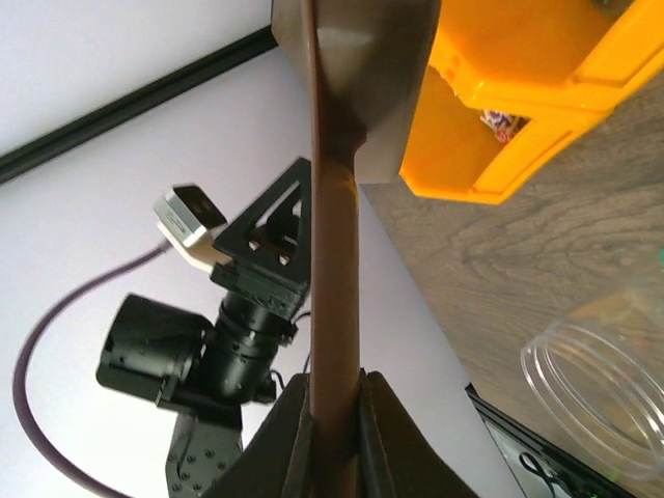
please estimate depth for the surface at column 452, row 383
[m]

0.764 m.

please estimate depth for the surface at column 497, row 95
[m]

0.181 m.

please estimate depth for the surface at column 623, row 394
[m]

0.144 m.

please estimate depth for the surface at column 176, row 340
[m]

0.314 m.

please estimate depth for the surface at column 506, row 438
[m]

0.686 m.

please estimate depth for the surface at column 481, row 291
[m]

0.475 m.

